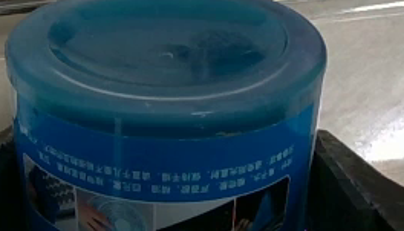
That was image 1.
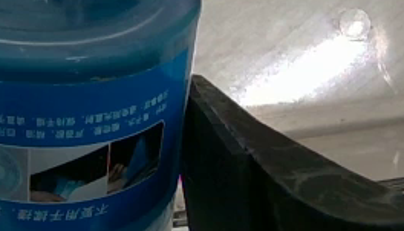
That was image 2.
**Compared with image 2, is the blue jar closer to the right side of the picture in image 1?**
yes

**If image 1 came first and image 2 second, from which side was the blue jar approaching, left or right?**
right

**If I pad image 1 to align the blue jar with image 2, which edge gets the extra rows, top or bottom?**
bottom

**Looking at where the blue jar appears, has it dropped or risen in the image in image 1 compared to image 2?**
dropped

